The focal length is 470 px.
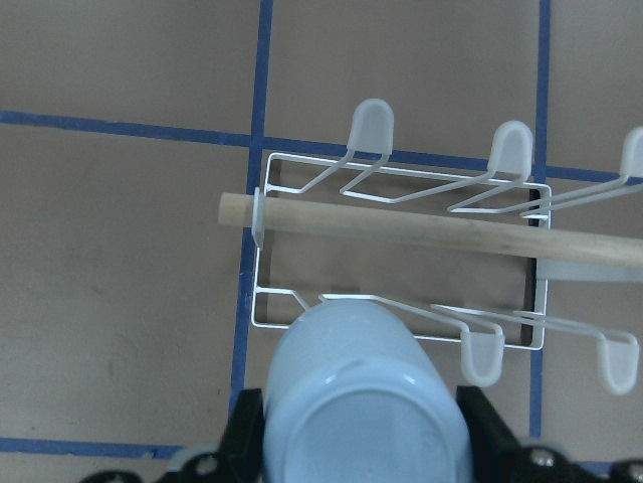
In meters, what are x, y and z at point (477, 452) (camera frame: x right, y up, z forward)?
(0.043, -0.059, 0.130)

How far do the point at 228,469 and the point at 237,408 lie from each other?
0.032 meters

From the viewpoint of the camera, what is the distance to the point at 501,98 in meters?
0.386

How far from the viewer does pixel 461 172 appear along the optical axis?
37.9 cm

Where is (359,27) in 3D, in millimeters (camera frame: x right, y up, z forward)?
(29, 174, 380)

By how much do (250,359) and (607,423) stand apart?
0.292 m

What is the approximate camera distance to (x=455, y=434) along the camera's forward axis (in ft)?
0.439

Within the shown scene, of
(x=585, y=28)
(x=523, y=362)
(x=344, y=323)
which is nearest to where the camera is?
(x=344, y=323)

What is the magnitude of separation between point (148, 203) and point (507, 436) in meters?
0.306

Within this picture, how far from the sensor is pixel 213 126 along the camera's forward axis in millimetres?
363

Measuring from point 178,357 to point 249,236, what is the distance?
0.104m

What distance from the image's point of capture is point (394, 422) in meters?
0.135

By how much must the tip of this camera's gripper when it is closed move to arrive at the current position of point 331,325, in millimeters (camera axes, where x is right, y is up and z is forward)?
(-9, 27, 13)

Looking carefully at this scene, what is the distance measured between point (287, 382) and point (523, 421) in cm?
29.7

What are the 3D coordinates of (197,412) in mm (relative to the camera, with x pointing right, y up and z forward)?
(-94, -127, 347)

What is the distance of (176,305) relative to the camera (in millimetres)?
351

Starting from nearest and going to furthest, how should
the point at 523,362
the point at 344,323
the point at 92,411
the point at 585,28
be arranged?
the point at 344,323
the point at 92,411
the point at 523,362
the point at 585,28

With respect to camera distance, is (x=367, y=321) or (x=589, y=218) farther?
(x=589, y=218)

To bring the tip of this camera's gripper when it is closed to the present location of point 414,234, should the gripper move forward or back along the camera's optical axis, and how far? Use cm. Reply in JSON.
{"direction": "forward", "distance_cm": 3.3}

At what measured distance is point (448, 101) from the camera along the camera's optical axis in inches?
15.04

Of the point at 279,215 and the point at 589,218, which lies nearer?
the point at 279,215

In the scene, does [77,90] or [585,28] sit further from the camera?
[585,28]

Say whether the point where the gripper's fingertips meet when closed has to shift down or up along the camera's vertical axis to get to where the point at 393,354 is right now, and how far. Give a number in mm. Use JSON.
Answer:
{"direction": "up", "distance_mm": 23}

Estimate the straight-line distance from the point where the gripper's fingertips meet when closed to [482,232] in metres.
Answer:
0.089

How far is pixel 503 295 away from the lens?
1.232 ft

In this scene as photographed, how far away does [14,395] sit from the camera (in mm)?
336

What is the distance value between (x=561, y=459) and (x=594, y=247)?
120 millimetres
